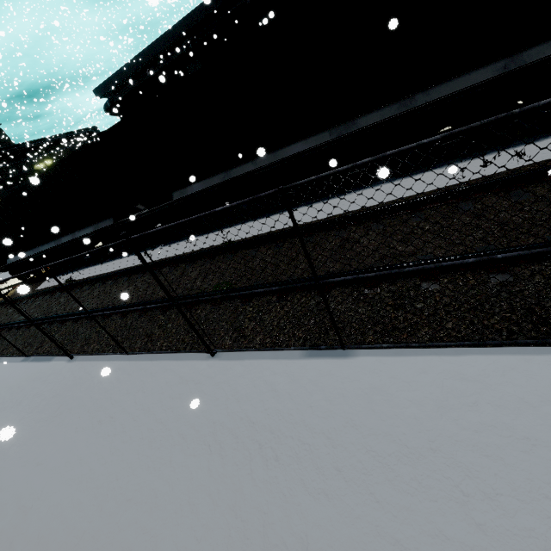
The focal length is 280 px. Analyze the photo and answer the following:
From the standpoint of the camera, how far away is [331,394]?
298 cm

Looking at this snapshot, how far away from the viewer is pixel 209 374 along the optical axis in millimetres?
4133

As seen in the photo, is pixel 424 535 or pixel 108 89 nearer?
pixel 424 535

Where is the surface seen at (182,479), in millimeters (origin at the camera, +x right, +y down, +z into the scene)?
(-1099, 2395, 3240)

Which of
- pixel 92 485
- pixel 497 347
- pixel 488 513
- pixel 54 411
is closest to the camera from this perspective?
pixel 488 513

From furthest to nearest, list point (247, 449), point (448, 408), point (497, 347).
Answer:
point (247, 449) > point (497, 347) > point (448, 408)

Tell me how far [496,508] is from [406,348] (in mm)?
1421

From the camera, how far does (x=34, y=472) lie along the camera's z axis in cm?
426

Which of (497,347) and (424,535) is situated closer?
(424,535)

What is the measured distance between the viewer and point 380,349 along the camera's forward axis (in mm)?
3217

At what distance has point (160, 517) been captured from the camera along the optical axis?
2.97m

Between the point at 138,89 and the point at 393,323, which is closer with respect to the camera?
the point at 393,323

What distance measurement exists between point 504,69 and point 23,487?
10.7m

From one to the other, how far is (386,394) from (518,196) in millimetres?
3965

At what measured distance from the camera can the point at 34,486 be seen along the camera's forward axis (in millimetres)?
4023

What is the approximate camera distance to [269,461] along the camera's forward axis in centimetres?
285

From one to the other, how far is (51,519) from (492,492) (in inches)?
192

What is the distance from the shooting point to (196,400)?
3232 mm

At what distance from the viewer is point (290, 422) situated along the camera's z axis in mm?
2967

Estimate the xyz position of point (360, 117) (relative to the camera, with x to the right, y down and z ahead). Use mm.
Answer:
(1955, -3642, 6352)

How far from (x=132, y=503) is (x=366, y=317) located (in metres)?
3.59

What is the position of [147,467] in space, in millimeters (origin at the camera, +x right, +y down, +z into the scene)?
(-1653, 2477, 3562)

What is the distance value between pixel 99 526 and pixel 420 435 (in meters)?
3.68
